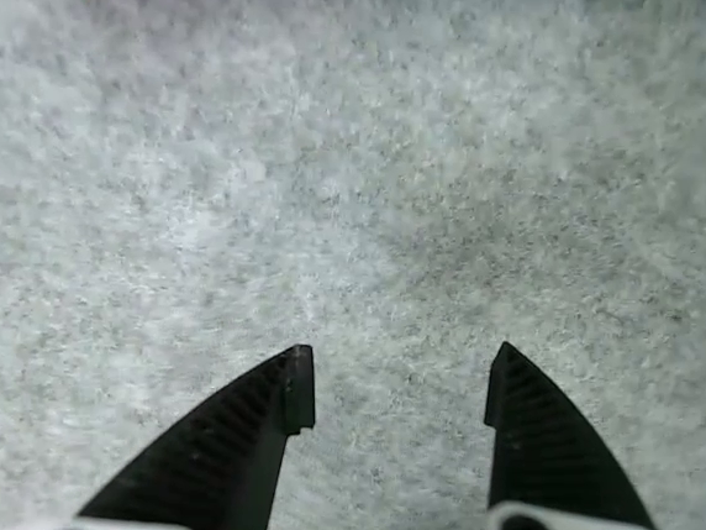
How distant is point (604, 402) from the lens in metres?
0.181

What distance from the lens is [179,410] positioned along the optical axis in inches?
7.06

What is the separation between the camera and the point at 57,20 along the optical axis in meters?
0.139

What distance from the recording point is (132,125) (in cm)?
14.8

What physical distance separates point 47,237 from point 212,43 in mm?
73

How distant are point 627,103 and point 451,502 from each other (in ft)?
0.446

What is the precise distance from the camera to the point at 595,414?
7.20 inches

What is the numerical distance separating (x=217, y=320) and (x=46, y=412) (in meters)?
0.067

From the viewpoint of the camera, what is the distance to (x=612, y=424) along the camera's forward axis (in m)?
0.184

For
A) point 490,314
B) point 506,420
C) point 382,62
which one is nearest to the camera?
point 506,420

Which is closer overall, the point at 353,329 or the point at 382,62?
the point at 382,62

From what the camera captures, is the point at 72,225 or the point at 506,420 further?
the point at 72,225

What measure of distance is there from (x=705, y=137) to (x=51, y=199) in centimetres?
17.8

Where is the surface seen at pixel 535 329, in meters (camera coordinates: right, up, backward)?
(0.055, -0.019, -0.171)

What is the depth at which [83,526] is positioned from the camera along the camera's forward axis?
7.4cm

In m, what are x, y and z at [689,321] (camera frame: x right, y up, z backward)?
(0.100, -0.017, -0.172)

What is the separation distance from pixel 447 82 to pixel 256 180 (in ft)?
0.186

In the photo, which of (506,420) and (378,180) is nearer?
(506,420)

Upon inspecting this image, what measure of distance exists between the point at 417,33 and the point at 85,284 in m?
0.116

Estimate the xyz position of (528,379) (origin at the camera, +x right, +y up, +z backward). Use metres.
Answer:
(0.035, -0.023, -0.114)

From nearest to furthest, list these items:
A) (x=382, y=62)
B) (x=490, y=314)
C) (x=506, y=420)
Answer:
(x=506, y=420), (x=382, y=62), (x=490, y=314)

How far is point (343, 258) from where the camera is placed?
0.532 feet

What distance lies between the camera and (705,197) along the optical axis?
6.24 inches
